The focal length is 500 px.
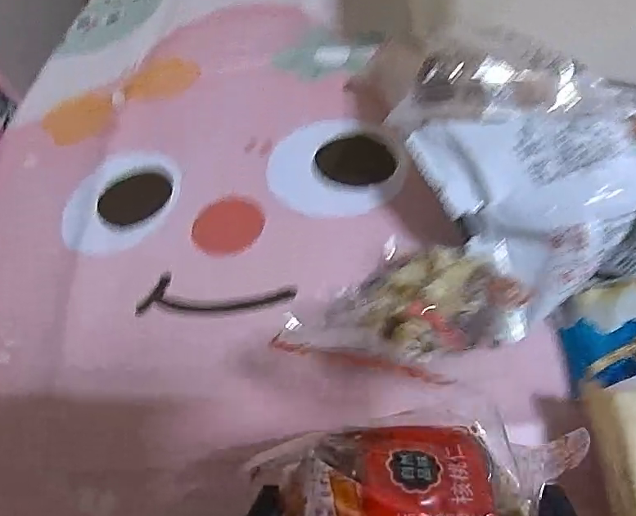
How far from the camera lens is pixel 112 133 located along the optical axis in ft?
0.91

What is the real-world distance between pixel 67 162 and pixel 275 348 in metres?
0.18

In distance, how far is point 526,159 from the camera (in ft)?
0.58

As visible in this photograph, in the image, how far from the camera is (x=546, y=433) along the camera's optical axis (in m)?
0.16

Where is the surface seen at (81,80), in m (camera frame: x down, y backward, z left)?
(-0.136, -0.323, 0.173)

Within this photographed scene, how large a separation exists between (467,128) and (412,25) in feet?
0.51

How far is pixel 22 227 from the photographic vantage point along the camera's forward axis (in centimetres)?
24.2

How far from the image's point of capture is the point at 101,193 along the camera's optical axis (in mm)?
248

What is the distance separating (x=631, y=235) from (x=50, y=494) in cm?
24.6

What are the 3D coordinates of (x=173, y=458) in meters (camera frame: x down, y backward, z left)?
(0.068, -0.165, 0.054)

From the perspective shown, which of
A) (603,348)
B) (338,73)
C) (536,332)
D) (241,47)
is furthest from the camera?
(241,47)

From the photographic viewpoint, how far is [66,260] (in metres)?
0.22

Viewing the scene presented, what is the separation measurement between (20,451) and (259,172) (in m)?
0.17

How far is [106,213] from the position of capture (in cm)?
23.9

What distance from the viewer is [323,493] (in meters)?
0.09

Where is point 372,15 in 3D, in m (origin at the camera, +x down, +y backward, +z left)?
(-0.181, -0.339, -0.031)

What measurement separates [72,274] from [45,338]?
0.109 ft

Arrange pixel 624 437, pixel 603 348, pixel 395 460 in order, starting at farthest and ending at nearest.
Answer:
1. pixel 603 348
2. pixel 624 437
3. pixel 395 460

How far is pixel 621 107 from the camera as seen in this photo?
0.19 meters

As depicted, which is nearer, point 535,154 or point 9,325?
point 535,154

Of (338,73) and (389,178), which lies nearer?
(389,178)

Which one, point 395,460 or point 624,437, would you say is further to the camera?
point 624,437

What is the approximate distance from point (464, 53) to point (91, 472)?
0.735 feet
